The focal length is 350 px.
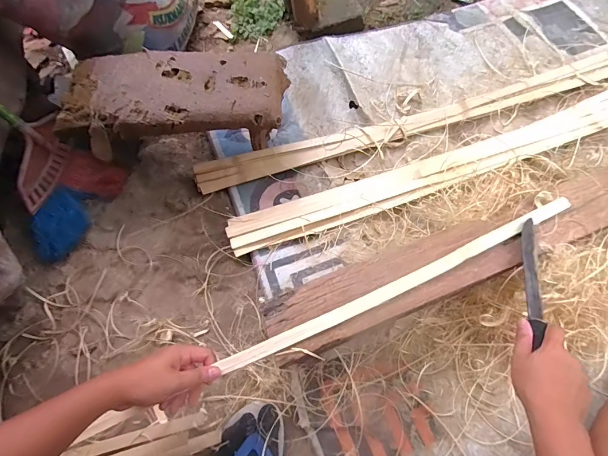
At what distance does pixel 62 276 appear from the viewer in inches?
30.07

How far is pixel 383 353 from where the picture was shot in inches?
24.07

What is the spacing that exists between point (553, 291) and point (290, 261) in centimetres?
47.1

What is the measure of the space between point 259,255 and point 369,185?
0.923 feet

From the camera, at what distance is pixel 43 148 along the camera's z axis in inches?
29.27

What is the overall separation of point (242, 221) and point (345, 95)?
1.400 ft

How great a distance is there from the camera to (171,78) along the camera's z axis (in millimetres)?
697

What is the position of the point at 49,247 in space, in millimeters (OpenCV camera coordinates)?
(-506, 37, 754)

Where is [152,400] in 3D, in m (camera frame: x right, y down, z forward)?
(-0.190, 0.219, 0.472)

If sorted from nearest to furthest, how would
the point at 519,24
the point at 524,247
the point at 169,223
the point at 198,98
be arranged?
the point at 524,247
the point at 198,98
the point at 169,223
the point at 519,24

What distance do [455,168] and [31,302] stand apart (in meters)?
0.921

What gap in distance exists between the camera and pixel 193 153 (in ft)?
2.928

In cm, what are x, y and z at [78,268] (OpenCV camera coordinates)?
(-45.9, 8.2, 76.7)

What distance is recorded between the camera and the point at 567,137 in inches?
29.69

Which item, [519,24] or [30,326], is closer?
[30,326]

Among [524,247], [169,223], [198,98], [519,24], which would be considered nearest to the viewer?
[524,247]

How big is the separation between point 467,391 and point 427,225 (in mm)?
310

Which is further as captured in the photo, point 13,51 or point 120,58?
point 13,51

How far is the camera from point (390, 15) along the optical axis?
101.9cm

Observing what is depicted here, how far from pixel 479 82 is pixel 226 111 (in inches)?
26.85

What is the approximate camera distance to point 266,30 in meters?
0.957

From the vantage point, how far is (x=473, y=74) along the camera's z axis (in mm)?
904

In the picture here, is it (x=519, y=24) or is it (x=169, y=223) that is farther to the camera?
(x=519, y=24)
